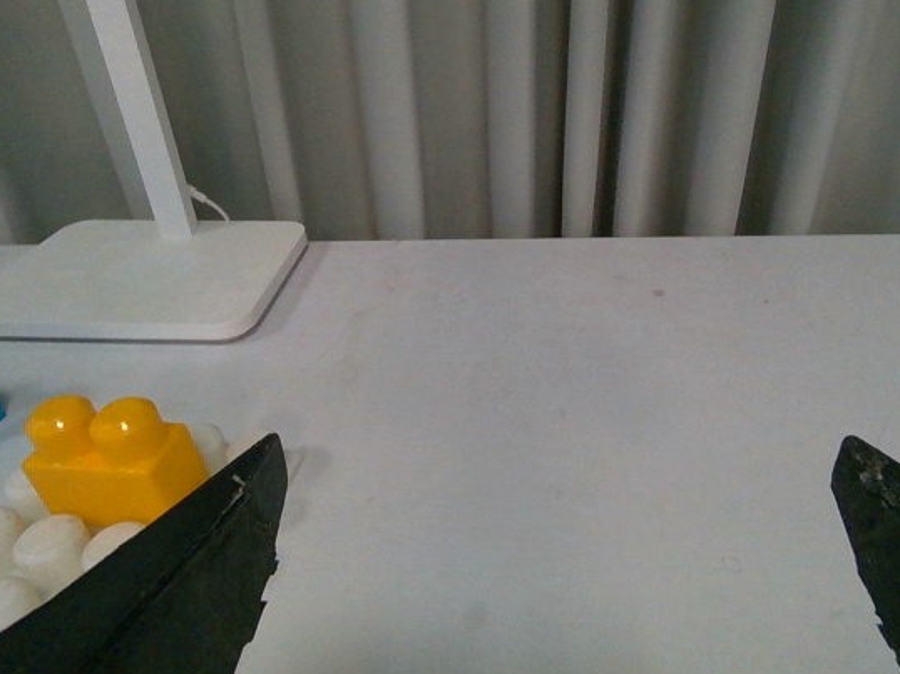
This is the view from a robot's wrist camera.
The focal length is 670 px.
What is the Euclidean distance from the gripper fingertips to the yellow block located at <114, 465>? -> about 230 mm
